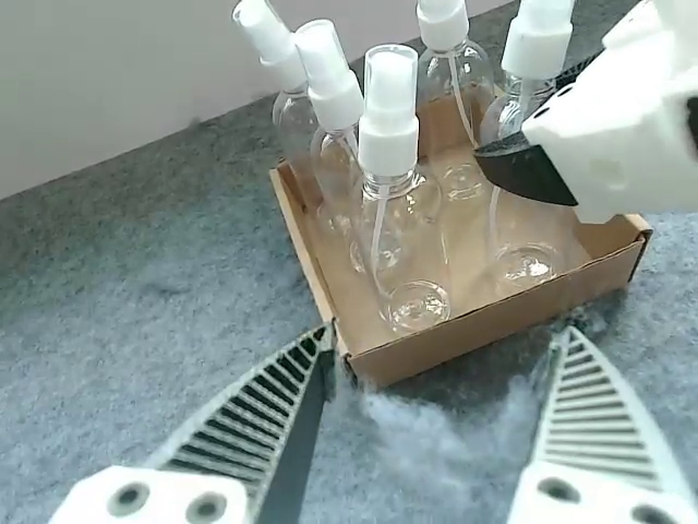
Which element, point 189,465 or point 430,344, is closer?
point 189,465

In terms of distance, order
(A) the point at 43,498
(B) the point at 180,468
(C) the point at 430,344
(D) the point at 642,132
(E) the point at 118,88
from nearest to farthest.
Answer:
1. (B) the point at 180,468
2. (D) the point at 642,132
3. (C) the point at 430,344
4. (A) the point at 43,498
5. (E) the point at 118,88

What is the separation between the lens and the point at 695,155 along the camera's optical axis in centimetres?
11.4

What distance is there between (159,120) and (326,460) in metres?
0.340

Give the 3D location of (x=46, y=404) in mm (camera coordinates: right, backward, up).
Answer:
(-179, -293, -85)

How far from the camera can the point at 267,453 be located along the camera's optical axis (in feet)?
0.293

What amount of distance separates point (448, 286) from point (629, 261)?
0.089 m

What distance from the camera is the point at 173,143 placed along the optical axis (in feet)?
1.435

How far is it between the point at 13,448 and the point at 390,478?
8.53 inches

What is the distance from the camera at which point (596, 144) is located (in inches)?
5.22

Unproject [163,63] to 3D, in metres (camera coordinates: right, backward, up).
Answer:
(-0.153, -0.409, 0.163)

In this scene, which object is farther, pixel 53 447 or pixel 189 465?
pixel 53 447

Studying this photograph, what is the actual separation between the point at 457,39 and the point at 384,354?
15.0cm

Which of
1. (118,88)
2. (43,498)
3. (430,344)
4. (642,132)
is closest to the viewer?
(642,132)

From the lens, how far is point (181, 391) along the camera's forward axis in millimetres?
277

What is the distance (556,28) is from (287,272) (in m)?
0.199

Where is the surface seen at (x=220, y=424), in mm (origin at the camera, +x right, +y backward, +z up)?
(-24, -93, -31)

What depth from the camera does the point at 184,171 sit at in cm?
40.6

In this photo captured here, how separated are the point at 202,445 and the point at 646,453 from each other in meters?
0.074

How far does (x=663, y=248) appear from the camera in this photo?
10.28 inches

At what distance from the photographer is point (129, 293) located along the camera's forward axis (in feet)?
1.096

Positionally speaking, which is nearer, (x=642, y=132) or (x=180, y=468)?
(x=180, y=468)

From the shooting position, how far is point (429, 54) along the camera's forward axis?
245 millimetres
